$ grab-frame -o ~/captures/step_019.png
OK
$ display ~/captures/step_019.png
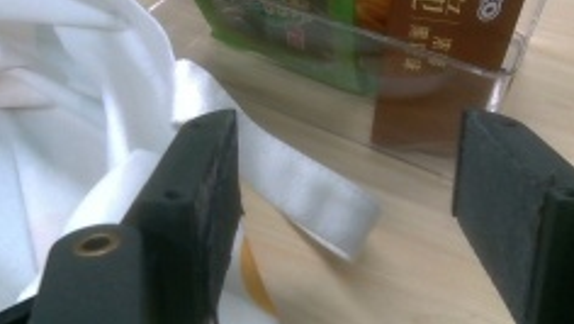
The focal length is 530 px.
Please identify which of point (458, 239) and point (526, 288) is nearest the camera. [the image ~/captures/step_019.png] Point (526, 288)
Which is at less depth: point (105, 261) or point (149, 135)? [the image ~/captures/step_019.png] Point (105, 261)
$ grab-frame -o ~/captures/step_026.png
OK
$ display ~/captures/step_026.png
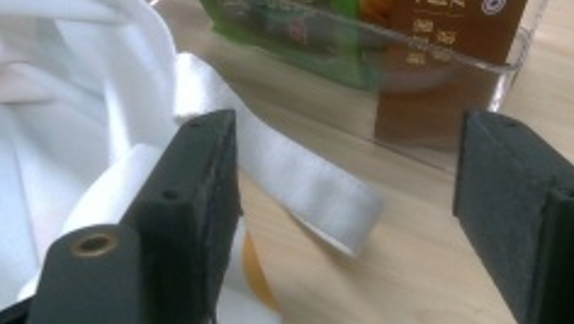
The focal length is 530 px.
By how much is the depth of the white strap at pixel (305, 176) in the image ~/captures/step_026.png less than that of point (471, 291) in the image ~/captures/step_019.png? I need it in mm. 53 millimeters
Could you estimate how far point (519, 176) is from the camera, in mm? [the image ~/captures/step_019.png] 78 millimeters
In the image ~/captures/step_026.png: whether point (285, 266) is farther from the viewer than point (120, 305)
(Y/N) Y
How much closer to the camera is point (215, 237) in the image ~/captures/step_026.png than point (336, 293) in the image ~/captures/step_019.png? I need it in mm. 160 millimeters
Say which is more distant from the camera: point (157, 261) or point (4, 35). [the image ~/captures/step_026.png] Point (4, 35)
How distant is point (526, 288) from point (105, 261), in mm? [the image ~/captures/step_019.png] 57 millimeters
